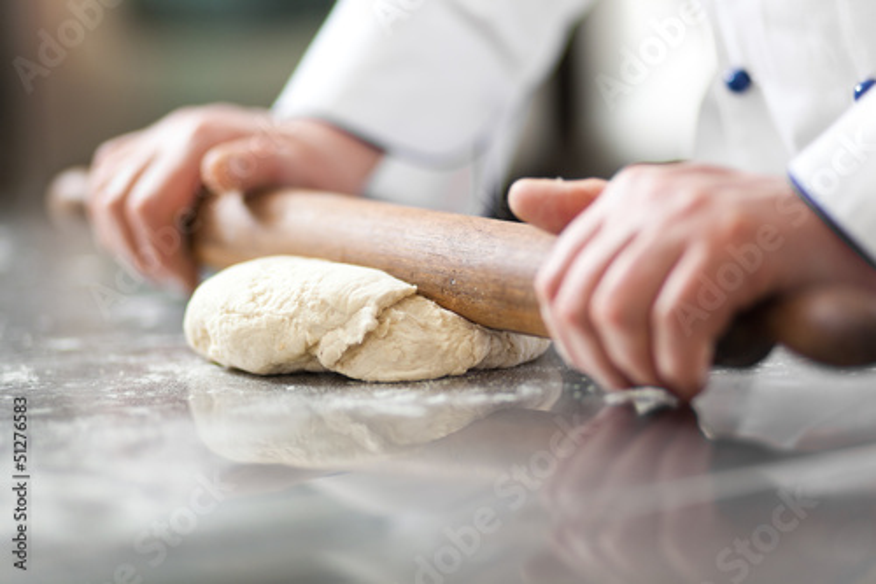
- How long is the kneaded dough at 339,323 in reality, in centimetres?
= 20.0
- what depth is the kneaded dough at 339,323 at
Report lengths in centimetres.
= 72.6
